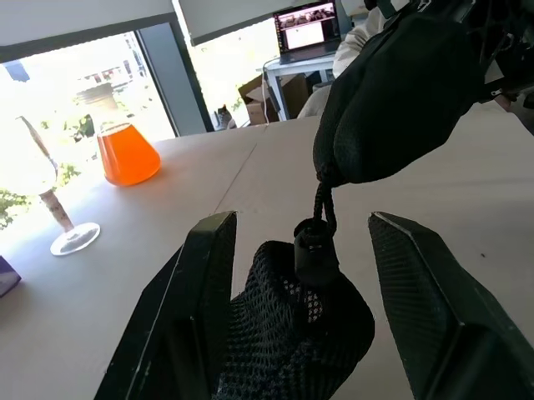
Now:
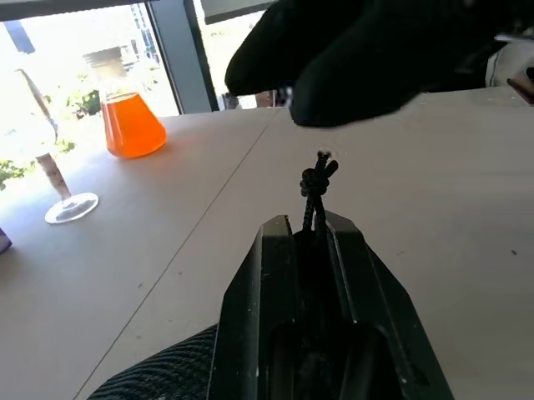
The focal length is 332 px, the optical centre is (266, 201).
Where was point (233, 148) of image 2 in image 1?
[224, 170]
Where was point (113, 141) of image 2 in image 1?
[111, 170]
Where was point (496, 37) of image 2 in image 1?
moved
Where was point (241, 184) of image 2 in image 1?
[233, 205]
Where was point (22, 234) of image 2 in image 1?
[30, 268]
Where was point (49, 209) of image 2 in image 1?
[54, 241]
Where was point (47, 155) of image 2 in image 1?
[50, 191]
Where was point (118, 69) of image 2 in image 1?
[110, 103]
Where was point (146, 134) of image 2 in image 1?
[141, 161]
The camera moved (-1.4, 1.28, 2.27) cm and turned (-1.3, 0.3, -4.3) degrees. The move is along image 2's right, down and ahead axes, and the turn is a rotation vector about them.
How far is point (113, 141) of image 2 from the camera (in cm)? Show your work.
Match in image 1: (111, 170)
Lens distortion: small
With the camera's turn undone = (111, 170) rotated by (1.3, -0.3, 4.3) degrees = (112, 151)
Parallax in y = 151 - 141 = 10 px
Pixels from centre = 151 - 201 = -50 px
Depth = (focal length * move down - pixels from centre * move ahead) / parallax = (332 * 1.28 - (-50) * 2.27) / 10 = (424.96 - (-113.5)) / 10 = 538.46 / 10 = 53.8 cm
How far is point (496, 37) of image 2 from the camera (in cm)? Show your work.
Match in image 1: it moved, so can't triangulate
Depth by eye ≈ 8.8 cm
